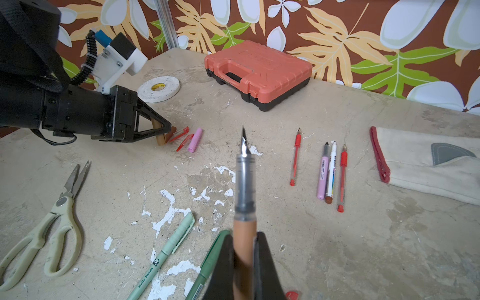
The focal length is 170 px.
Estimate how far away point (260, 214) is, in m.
0.263
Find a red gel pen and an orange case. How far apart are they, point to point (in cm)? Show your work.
Red gel pen: pixel (295, 158), depth ≈ 31.8 cm
Orange case: pixel (257, 72), depth ≈ 42.3 cm
Gap in the image plane ≈ 20.4 cm
Depth gap = 42.3 − 31.8 = 10.5 cm
Straight-line distance = √(gap in the image plane² + depth gap²) = √(20.4² + 10.5²) = 22.9 cm
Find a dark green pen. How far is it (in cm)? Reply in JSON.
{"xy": [204, 270], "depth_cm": 21.2}
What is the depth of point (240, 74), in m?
0.464
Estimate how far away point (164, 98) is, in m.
0.472
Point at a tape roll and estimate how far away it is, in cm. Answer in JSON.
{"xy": [158, 89], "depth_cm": 51.0}
